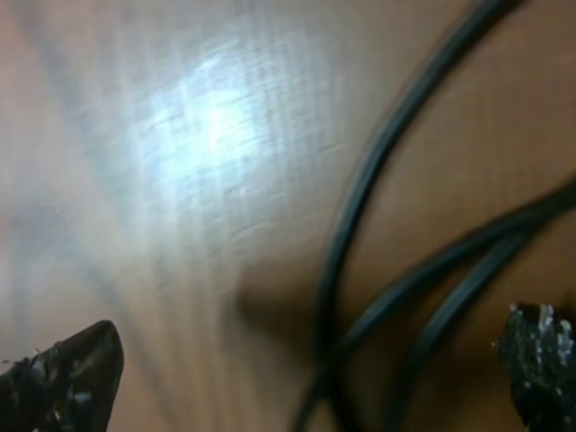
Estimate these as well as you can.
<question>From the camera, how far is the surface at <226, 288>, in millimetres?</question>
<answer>121mm</answer>
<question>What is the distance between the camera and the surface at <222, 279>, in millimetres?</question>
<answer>121mm</answer>
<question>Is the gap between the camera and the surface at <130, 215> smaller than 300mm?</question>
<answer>Yep</answer>
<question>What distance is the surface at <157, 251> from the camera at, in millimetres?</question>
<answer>127mm</answer>
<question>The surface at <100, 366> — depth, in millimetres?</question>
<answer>88mm</answer>
